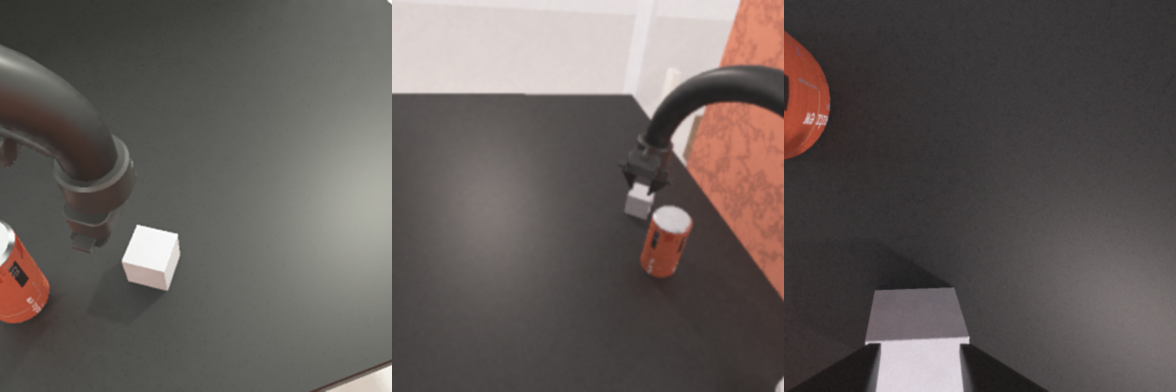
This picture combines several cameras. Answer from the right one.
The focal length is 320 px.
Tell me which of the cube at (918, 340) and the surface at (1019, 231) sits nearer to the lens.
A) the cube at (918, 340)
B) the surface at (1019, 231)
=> A
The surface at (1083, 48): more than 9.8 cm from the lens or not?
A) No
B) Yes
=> B
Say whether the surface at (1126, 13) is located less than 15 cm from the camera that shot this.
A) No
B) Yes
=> A
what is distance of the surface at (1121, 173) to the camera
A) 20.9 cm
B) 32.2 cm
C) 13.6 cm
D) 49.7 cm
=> A
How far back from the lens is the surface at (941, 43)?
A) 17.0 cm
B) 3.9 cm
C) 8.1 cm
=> A
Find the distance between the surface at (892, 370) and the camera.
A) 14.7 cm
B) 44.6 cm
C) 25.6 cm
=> A
